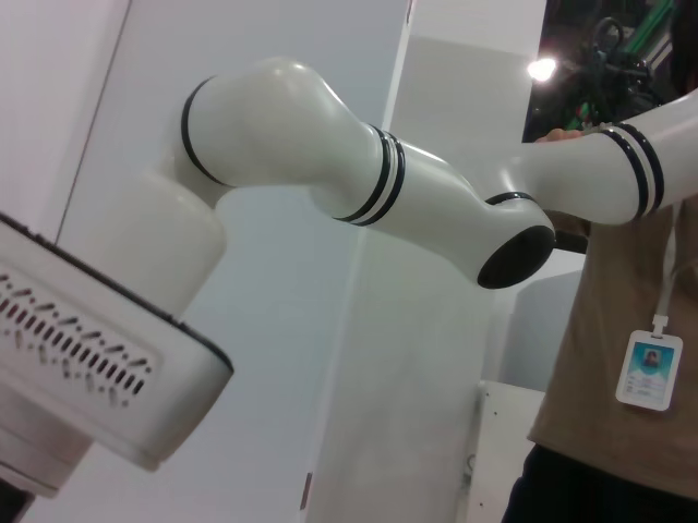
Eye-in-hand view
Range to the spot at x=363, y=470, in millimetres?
It's about 1919 mm away.
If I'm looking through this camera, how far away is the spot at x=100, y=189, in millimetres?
Estimated at 891 mm.
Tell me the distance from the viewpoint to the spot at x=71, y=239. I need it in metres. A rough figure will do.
0.88 m, roughly.
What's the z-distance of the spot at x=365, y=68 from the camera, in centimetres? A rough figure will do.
Maybe 92 cm.
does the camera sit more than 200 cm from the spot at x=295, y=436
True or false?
False
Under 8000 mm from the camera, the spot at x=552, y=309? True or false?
True
